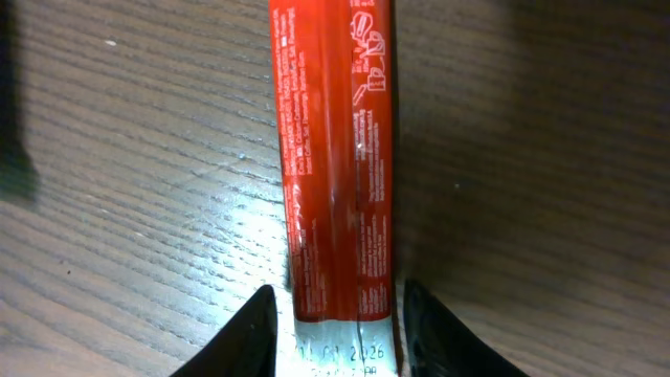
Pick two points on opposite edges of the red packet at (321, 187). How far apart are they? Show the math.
Physical span ≈ 2.8 cm
Edge pixels: (284, 188), (391, 186)
Span in pixels = √((391 - 284)² + (188 - 186)²) = 107 px
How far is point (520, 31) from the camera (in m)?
0.08
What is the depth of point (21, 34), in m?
0.10
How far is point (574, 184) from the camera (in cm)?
8.8
